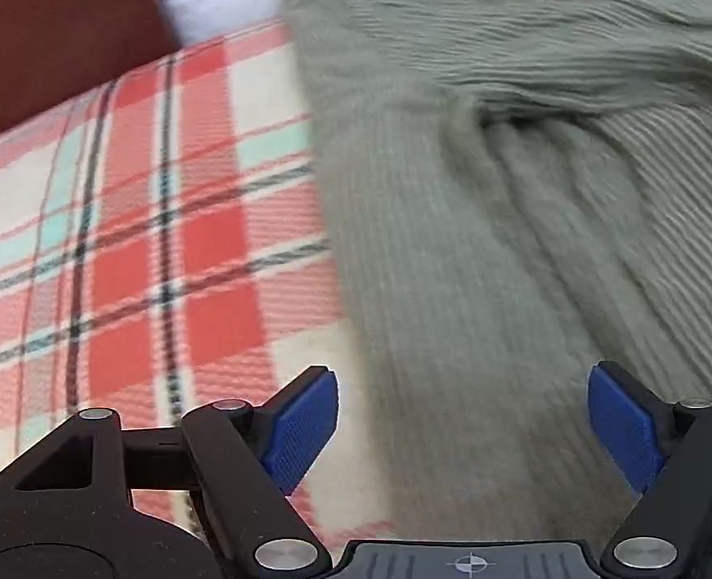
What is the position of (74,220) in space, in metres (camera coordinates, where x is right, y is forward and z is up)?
(-0.161, 0.317, 0.034)

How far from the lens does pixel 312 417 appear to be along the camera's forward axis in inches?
4.88

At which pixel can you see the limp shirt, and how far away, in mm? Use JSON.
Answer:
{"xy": [647, 134], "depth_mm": 232}

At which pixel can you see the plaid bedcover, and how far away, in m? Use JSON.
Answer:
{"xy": [58, 232], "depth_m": 0.314}

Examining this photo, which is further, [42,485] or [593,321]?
[593,321]

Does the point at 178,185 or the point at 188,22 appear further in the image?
the point at 188,22

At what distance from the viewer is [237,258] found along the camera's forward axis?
26.7 centimetres

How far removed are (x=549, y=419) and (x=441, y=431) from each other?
0.032 m

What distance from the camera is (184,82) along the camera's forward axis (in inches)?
14.81

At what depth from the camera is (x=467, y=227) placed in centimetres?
21.7

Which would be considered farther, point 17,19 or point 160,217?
point 17,19

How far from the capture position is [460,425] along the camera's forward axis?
17.7cm

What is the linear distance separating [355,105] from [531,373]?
0.154m

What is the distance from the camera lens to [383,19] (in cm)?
32.2

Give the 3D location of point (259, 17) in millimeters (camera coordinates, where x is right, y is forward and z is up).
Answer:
(-79, 426, 202)

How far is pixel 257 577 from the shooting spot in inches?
2.49

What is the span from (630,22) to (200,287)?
25.7 cm

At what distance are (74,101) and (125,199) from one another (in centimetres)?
15.7

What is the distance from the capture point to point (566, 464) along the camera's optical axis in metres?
0.160
